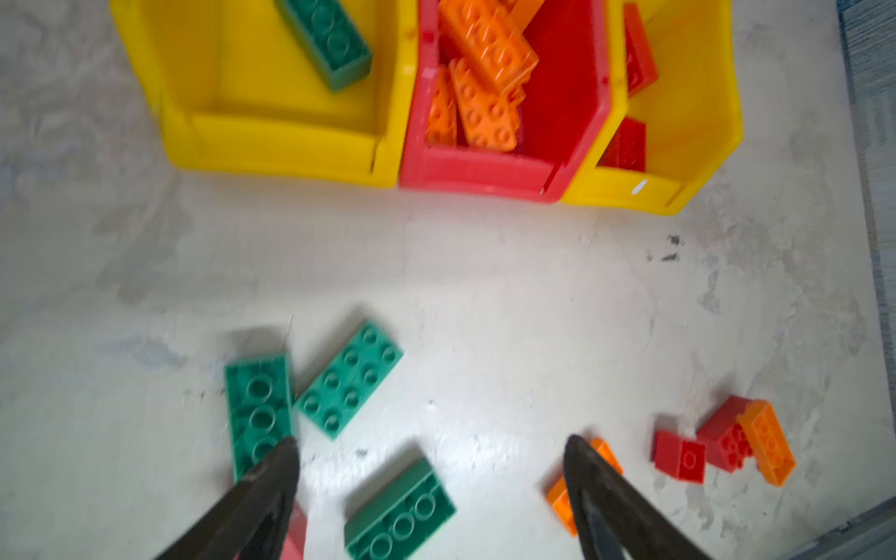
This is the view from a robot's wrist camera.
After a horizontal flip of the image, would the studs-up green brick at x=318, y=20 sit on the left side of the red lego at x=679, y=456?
no
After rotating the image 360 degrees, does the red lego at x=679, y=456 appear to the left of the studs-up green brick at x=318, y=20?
no
